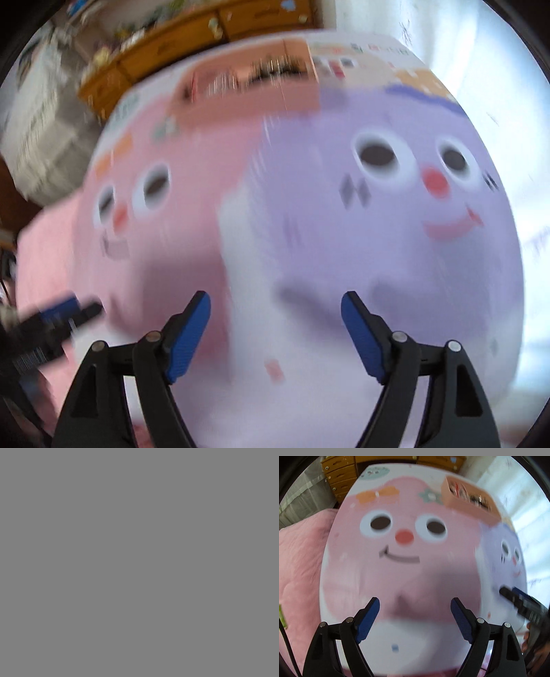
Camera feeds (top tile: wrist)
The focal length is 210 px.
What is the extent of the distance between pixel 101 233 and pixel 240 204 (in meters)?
0.220

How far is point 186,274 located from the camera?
18.0 centimetres

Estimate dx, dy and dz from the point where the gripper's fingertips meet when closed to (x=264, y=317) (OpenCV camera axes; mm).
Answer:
(-10, 27, 30)

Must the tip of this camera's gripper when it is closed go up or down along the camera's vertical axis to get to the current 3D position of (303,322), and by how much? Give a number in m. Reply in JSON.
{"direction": "down", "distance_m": 0.029}

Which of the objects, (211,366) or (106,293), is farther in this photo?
(106,293)

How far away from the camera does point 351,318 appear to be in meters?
0.092

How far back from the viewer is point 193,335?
0.085 metres

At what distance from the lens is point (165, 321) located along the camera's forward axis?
0.173 meters

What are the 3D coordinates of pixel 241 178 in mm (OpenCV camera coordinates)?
(-32, -56, 195)

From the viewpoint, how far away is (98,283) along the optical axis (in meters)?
0.203

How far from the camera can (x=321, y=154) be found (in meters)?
0.186

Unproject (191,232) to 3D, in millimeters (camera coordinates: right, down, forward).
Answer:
(-81, -5, 190)

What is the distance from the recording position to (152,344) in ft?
0.208

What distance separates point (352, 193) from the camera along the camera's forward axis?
0.171m

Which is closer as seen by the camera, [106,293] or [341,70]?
[106,293]

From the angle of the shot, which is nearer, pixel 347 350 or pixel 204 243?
pixel 347 350

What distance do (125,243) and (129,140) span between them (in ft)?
0.633

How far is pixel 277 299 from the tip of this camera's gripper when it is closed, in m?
0.034

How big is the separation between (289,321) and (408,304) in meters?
0.098

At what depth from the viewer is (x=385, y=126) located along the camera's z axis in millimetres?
182

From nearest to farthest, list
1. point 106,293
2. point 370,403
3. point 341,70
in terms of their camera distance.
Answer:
1. point 370,403
2. point 106,293
3. point 341,70

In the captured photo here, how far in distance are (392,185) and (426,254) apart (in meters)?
0.068

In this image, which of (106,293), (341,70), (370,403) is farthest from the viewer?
(341,70)

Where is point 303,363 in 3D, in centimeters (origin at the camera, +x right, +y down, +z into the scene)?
(2.2, 9.9, 14.3)

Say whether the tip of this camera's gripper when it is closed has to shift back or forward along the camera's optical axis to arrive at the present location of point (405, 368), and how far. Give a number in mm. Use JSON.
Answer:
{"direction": "back", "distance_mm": 80}

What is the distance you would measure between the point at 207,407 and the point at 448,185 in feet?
1.048
